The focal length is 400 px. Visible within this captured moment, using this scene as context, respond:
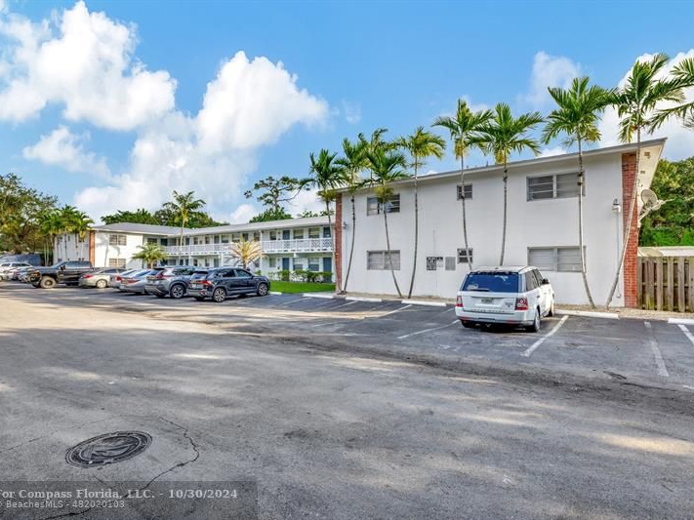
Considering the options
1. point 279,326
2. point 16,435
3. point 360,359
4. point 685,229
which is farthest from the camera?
point 685,229

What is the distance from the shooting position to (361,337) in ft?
34.1

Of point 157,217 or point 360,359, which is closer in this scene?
point 360,359

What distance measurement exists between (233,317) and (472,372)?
9.19 metres

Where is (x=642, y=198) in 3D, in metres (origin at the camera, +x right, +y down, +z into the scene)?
(11.37, -2.37, 16.04)

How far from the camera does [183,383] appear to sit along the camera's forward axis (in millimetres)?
5992

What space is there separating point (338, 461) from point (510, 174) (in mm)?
16245

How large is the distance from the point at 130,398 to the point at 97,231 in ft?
152

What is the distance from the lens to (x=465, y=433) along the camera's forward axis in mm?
4360

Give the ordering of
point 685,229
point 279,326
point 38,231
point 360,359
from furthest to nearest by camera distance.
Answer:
point 38,231
point 685,229
point 279,326
point 360,359

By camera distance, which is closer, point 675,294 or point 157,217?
point 675,294

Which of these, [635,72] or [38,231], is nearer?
[635,72]

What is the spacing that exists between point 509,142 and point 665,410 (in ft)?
41.9

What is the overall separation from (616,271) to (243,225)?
115ft

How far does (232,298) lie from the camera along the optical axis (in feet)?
69.4

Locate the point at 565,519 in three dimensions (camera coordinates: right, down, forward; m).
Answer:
(1.52, 1.81, 2.88)

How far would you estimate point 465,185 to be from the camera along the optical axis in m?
18.6

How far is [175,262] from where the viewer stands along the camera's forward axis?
4842cm

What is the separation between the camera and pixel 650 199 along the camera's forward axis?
15803mm

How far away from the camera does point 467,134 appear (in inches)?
673

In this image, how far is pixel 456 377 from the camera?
6740mm

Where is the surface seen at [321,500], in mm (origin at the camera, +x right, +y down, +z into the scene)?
(-196, 1815, 3041)

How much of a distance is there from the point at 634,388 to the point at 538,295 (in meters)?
5.27
